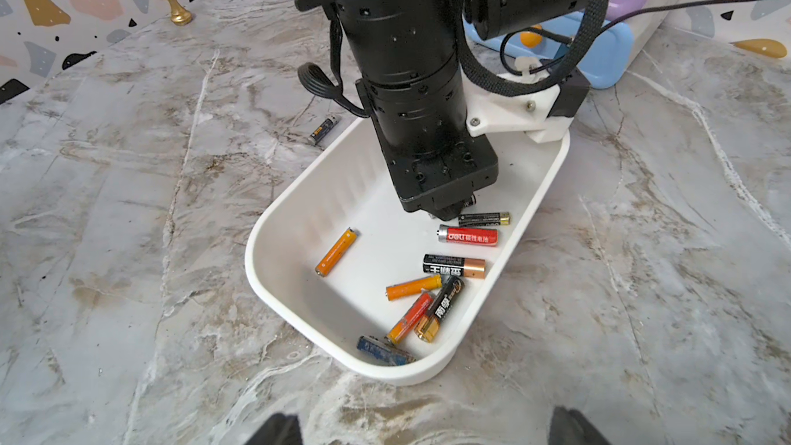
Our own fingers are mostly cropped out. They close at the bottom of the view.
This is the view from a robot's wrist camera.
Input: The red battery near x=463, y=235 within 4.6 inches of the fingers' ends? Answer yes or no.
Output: no
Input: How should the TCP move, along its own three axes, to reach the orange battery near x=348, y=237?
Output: left by 2.7 inches, then down by 3.1 inches, then forward by 8.7 inches
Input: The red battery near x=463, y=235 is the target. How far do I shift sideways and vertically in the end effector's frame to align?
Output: right by 1.1 inches, then down by 2.9 inches
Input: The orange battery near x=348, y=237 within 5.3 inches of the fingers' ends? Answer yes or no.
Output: no
